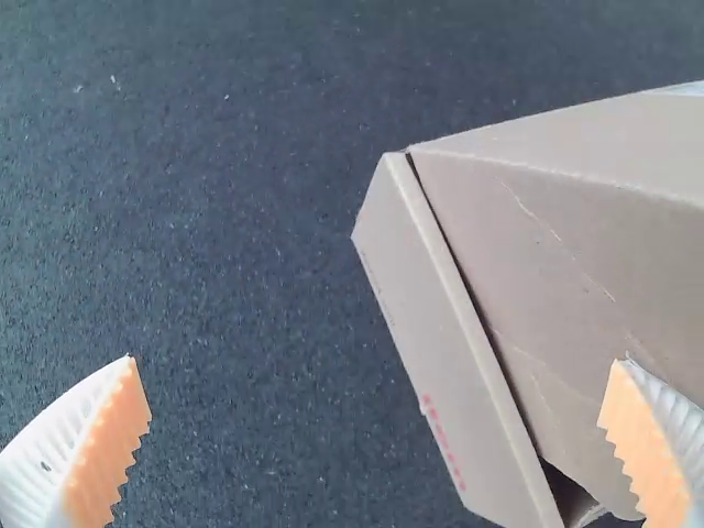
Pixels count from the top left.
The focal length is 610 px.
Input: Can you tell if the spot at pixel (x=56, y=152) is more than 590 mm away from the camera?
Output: No.
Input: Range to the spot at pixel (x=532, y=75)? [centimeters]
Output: The spot at pixel (x=532, y=75) sits about 29.1 cm away.
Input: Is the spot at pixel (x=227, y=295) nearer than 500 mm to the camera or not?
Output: Yes.
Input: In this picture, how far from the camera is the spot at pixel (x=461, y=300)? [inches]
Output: Depth: 6.7 in.
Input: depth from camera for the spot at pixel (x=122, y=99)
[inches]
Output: The spot at pixel (x=122, y=99) sits about 10.0 in away.
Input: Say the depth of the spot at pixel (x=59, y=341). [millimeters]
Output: Estimated at 222 mm.
